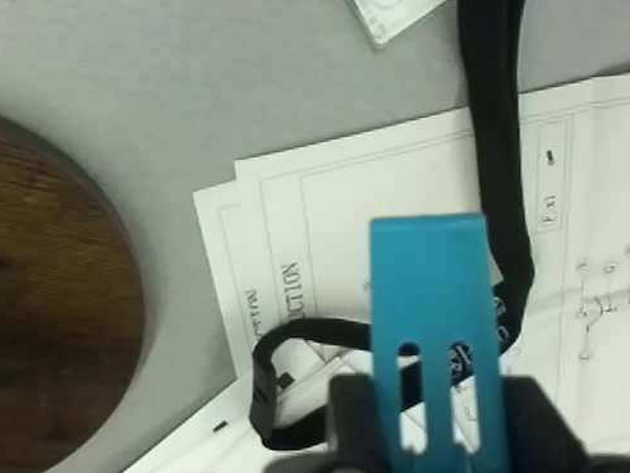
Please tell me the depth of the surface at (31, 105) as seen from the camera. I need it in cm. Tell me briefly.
31.1cm from the camera.
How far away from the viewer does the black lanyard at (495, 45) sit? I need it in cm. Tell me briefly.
Around 33.3cm.
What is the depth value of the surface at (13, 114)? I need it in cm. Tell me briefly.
31.1cm or so.
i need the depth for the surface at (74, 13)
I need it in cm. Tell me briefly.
30.3cm.
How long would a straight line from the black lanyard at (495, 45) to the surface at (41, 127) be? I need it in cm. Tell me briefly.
Estimated: 15.7cm.
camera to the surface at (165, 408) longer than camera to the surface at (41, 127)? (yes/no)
Yes.
